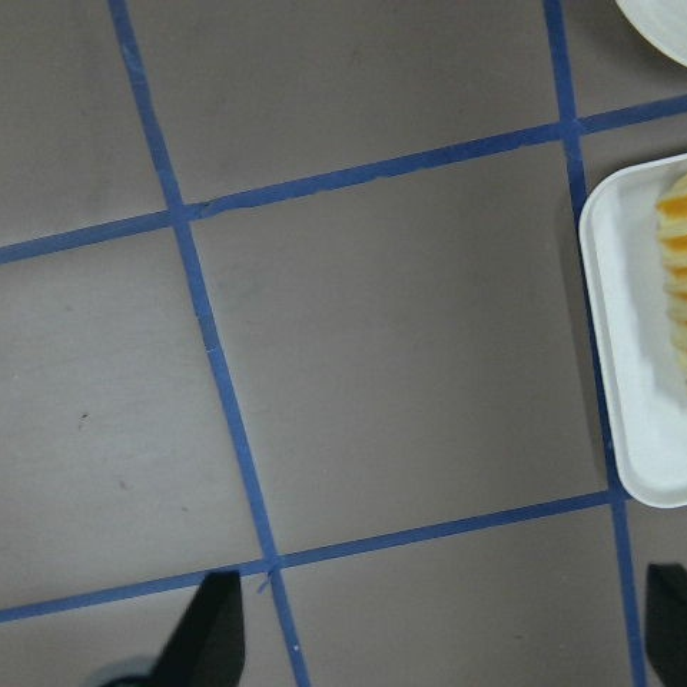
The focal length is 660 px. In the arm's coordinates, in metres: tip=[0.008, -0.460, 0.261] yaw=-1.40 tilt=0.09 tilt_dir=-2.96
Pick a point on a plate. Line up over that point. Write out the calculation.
Plate: pixel (679, 458)
Spot straight below the gripper: (410, 359)
Error right in the picture ≈ 0.177 m
Error up in the picture ≈ -0.071 m
Picture right, in the arm's axes = (cos(yaw), sin(yaw)) = (cos(-1.40), sin(-1.40)) = (0.170, -0.985)
Picture up, in the arm's axes = (-sin(yaw), cos(yaw)) = (0.985, 0.170)
Move = error right × picture right + error up × picture up = 0.177 × (0.170, -0.985) + (-0.071) × (0.985, 0.170) = (-0.040, -0.186) m
Goal = tip + move = (0.008, -0.460) + (-0.040, -0.186) = (-0.032, -0.646) m
Length of the move = √((-0.040)² + (-0.186)²) = 0.190 m
Lined up already (within 0.02 m)? 0.190 ≥ 0.02, so no
